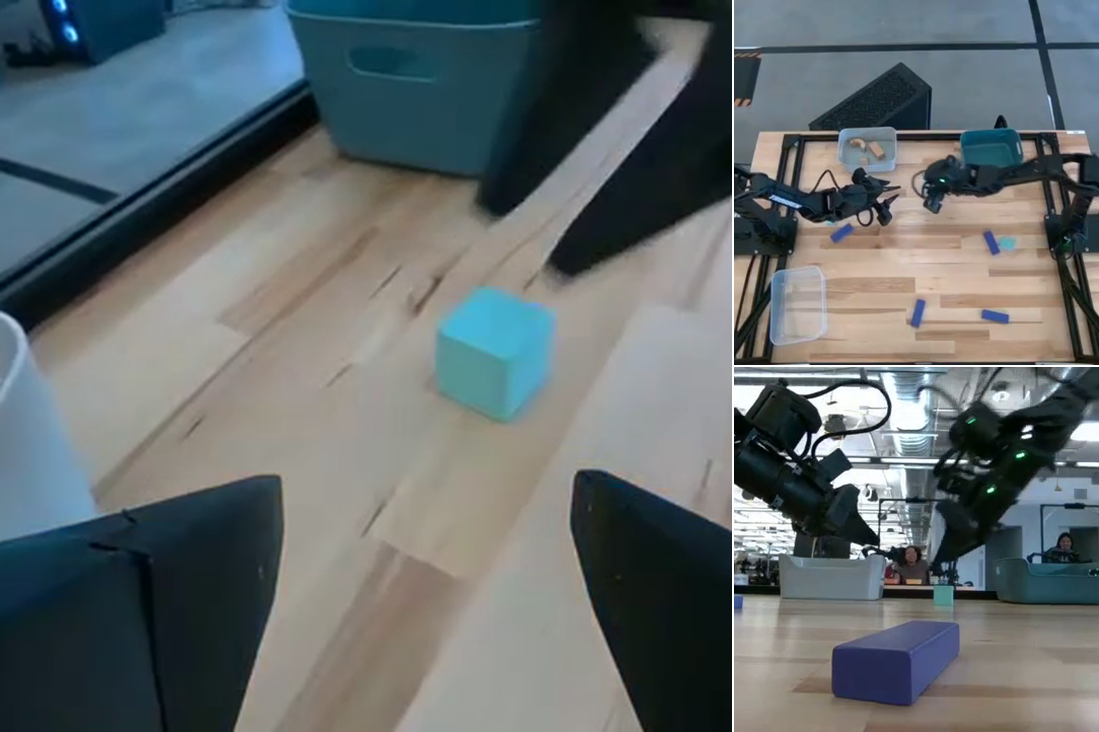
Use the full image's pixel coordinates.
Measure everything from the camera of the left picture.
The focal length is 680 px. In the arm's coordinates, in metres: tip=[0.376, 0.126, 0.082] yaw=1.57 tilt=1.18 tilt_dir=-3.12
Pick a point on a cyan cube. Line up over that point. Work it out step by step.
Cyan cube: pixel (497, 349)
Spot straight below the gripper: (432, 729)
Gap right in the image ~ 0.029 m
Gap up in the image ~ 0.103 m
Image right, in the arm's axes = (cos(yaw), sin(yaw)) = (cos(1.57), sin(1.57)) = (0.001, 1.000)
Image up, in the arm's axes = (-sin(yaw), cos(yaw)) = (-1.000, 0.001)
Move = gap right * image right + gap up * image up = 0.029 * (0.001, 1.000) + 0.103 * (-1.000, 0.001) = (-0.103, 0.029) m
Goal = tip + move = (0.376, 0.126) + (-0.103, 0.029) = (0.273, 0.155) m
Length of the move = sqrt((-0.103)**2 + 0.029**2) = 0.107 m
Lined up already (within 0.02 m)? 0.107 >= 0.02, so no
